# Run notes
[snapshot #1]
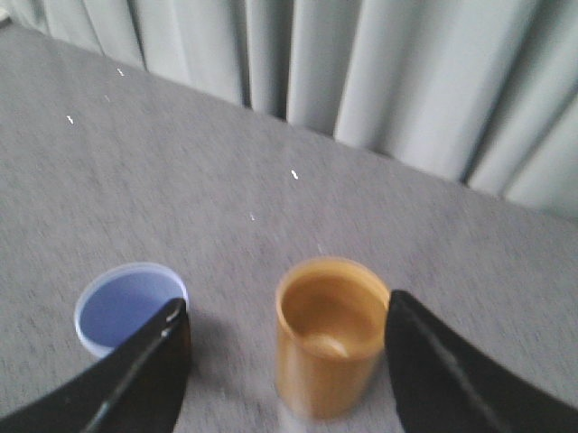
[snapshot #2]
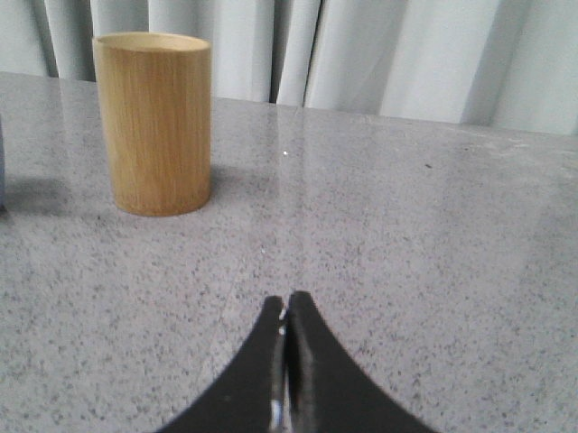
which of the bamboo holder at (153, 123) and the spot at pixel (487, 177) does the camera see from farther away spot at pixel (487, 177)
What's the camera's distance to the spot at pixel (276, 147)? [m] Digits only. 0.514
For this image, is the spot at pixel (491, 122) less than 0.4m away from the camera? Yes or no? No
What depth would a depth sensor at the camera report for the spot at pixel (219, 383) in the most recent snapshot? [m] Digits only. 0.074
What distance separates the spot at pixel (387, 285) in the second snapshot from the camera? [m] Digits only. 0.298
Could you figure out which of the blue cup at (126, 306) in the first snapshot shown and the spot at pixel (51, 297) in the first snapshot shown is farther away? spot at pixel (51, 297) in the first snapshot shown
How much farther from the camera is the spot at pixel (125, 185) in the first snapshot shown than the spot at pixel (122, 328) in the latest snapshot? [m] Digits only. 0.321
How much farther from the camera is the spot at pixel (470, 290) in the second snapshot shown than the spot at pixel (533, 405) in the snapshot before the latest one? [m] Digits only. 0.236
